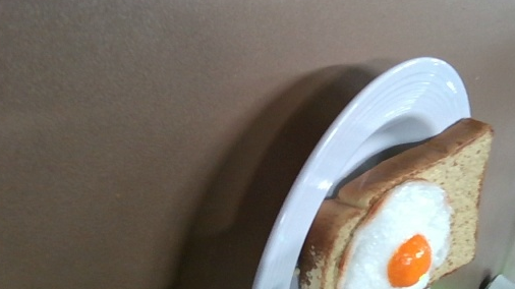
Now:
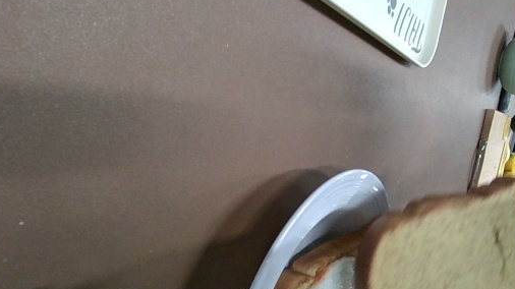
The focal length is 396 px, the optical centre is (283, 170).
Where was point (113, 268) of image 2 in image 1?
[58, 224]
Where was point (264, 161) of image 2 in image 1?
[284, 54]
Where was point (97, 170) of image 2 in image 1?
out of view
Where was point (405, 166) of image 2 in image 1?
[487, 56]
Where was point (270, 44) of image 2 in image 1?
out of view
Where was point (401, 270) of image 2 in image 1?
[488, 195]
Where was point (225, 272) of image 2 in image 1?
[243, 210]
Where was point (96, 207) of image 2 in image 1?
out of view
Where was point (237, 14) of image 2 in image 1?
out of view
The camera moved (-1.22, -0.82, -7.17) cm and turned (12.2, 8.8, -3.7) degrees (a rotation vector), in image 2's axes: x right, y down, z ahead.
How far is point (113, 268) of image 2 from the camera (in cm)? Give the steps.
In image 1: (58, 224)
Lens distortion: small
With the camera's turn undone = (58, 224) rotated by (-12.2, -8.8, 3.7) degrees = (-53, 306)
Shift in x = -53 − 113 = -166 px
Pixels from centre = -53 − 283 = -336 px
Depth = (focal length × move right − pixels from centre × move ahead) ÷ shift = (396 × (-1.22) − (-336) × (-7.17)) ÷ (-166) = (-483.12 − 2409.12) ÷ (-166) = -2892.24 ÷ (-166) = 17.4 cm
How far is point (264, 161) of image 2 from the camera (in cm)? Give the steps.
In image 1: (284, 54)
Lens distortion: small
With the camera's turn undone = (284, 54) rotated by (-12.2, -8.8, 3.7) degrees = (228, 139)
Shift in x = 228 − 264 = -36 px
Pixels from centre = 228 − 283 = -55 px
Depth = (focal length × move right − pixels from centre × move ahead) ÷ shift = (396 × (-1.22) − (-55) × (-7.17)) ÷ (-36) = (-483.12 − 394.35) ÷ (-36) = -877.47 ÷ (-36) = 24.4 cm
